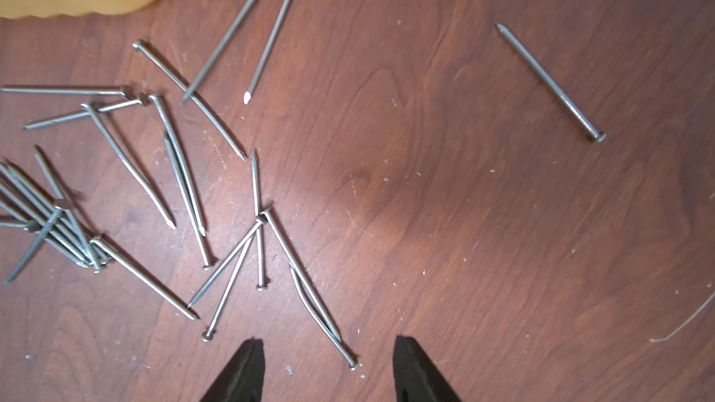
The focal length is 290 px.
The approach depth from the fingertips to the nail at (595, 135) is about 7.9 cm.
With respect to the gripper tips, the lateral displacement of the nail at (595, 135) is 13.1 cm right.
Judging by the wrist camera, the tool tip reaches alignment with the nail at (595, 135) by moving up.
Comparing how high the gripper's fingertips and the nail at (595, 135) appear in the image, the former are lower.
